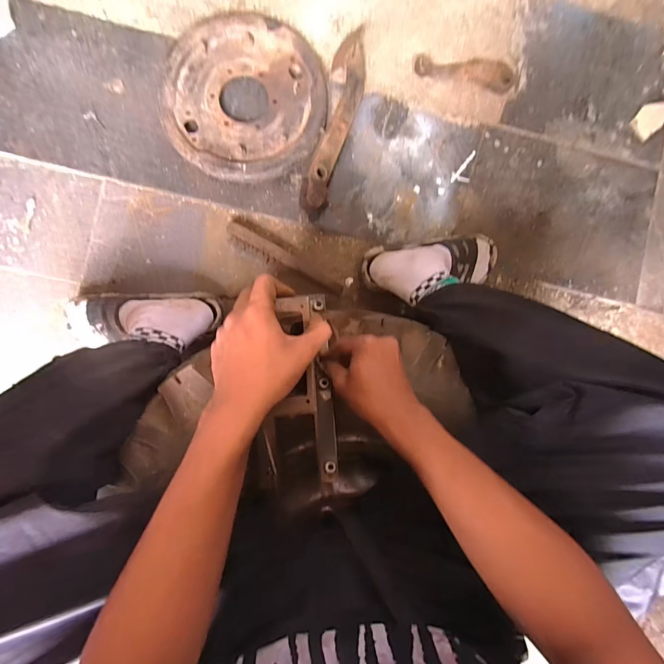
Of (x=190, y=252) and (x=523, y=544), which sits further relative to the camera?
(x=190, y=252)

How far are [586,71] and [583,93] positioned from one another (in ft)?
0.133

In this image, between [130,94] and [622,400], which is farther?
[130,94]

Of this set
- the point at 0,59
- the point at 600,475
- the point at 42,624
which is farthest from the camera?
the point at 0,59

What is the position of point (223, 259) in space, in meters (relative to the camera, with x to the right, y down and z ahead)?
(-0.200, -0.134, 0.649)

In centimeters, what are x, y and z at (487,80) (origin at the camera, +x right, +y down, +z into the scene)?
(28.1, -45.4, 63.2)

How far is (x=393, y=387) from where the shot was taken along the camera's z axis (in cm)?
37.5

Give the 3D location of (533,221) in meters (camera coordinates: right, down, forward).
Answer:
(0.396, -0.217, 0.688)

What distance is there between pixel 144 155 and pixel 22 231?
0.249 meters

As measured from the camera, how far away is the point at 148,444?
46.1 centimetres

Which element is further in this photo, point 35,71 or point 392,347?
point 35,71

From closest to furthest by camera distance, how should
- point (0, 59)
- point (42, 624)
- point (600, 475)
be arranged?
point (42, 624) < point (600, 475) < point (0, 59)

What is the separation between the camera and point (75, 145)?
2.008ft

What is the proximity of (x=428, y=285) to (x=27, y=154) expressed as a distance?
71.7 cm

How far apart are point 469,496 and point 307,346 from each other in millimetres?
206

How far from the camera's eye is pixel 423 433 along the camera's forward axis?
0.354 meters

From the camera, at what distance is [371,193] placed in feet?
2.191

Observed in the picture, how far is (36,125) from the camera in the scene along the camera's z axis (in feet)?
1.969

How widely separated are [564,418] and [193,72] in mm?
776

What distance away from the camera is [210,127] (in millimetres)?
618

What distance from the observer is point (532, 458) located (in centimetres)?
38.8

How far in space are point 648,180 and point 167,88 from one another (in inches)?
36.33

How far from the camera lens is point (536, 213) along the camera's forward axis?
687 millimetres
